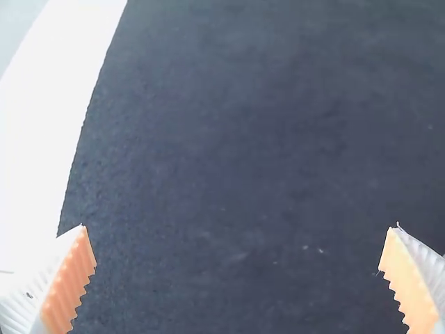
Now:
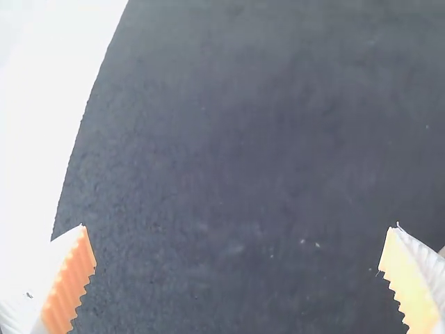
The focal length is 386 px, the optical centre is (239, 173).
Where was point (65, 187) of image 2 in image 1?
[68, 195]
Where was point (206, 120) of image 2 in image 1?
[207, 124]
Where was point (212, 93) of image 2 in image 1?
[212, 97]
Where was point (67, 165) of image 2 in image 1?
[69, 173]
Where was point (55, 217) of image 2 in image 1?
[58, 226]
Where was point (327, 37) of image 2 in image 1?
[328, 36]
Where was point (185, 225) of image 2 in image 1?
[187, 233]
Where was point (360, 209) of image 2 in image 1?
[362, 213]
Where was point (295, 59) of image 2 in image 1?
[296, 60]
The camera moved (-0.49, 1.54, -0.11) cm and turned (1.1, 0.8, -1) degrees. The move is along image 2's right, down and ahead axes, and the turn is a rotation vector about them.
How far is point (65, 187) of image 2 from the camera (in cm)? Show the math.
In image 1: (68, 195)
Lens distortion: too large to triangulate
Estimated depth ≈ 44.0 cm
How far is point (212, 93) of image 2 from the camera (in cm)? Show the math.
In image 1: (212, 97)
Lens distortion: small
With the camera's turn undone = (212, 97) rotated by (-1.1, -0.8, 1) degrees = (208, 104)
Parallax in y = 104 − 93 = 11 px
Pixels from centre = 104 − 173 = -69 px
Depth = (focal length × move down − pixels from centre × move ahead) ÷ parallax = (386 × 1.54 − (-69) × (-0.11)) ÷ 11 = (594.44 − 7.59) ÷ 11 = 586.85 ÷ 11 = 53.4 cm
